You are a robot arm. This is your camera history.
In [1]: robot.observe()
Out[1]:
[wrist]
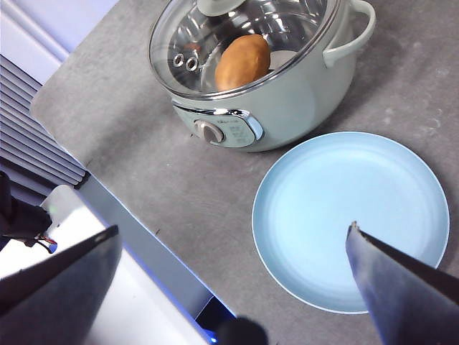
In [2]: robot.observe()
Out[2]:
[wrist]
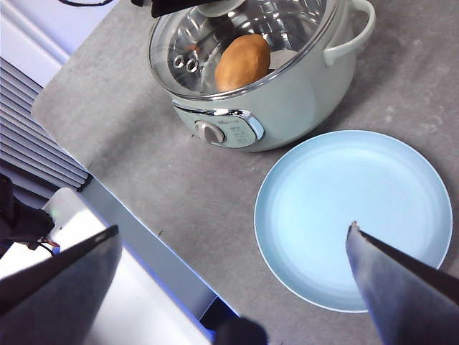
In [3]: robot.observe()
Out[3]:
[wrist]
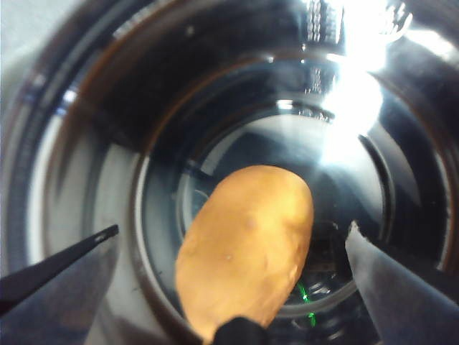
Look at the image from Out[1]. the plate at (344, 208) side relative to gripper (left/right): Right.
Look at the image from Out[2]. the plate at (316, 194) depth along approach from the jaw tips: 0.236m.
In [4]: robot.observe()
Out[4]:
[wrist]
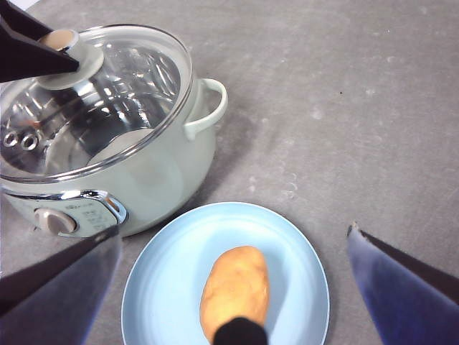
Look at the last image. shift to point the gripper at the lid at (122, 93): 0.151m to the left and 0.012m up.
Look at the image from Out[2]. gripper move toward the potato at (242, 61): 0.010m to the right, 0.055m up and 0.300m forward.
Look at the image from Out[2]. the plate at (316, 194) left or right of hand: Right.
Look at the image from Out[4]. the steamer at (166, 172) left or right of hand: Left.
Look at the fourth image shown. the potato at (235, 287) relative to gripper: 0.001m to the right, 0.122m down and 0.109m forward.
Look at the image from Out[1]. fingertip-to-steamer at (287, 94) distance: 0.239m.
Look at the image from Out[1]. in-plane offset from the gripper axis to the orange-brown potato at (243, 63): 0.011m to the right and 0.053m up.
